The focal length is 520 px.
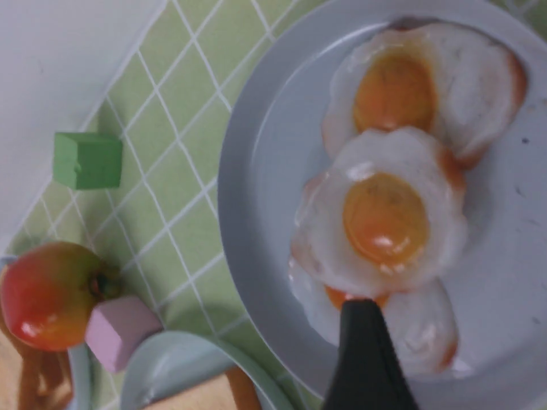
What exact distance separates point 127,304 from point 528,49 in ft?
0.987

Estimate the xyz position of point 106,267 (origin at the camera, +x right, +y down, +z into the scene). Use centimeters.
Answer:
(-12.8, 4.8, 39.4)

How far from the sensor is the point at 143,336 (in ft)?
1.183

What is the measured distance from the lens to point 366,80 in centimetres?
23.3

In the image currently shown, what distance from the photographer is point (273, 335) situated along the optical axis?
276 mm

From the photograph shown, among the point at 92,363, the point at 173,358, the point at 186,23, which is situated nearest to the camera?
the point at 186,23

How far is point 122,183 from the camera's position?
0.391 meters

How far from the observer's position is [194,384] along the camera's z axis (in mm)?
353

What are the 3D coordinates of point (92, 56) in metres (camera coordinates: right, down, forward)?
(-0.125, -0.103, 0.356)

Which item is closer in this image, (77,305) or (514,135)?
(514,135)

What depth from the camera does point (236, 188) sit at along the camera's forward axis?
0.291m

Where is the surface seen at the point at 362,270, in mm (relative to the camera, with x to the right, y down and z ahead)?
(40, 29, 234)

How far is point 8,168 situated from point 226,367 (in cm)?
25.6

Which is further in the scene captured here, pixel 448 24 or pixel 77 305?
pixel 77 305

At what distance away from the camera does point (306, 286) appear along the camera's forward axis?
271 millimetres

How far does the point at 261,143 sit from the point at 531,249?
0.472 ft

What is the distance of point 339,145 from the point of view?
248 millimetres

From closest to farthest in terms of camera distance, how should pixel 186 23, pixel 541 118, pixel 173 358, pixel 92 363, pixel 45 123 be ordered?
pixel 541 118 < pixel 186 23 < pixel 173 358 < pixel 45 123 < pixel 92 363

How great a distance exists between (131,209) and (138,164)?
0.036 meters

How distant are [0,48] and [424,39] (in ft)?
0.814

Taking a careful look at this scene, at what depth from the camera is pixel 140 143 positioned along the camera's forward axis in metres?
0.370

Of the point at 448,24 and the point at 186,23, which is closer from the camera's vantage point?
the point at 448,24

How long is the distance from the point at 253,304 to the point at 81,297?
153mm
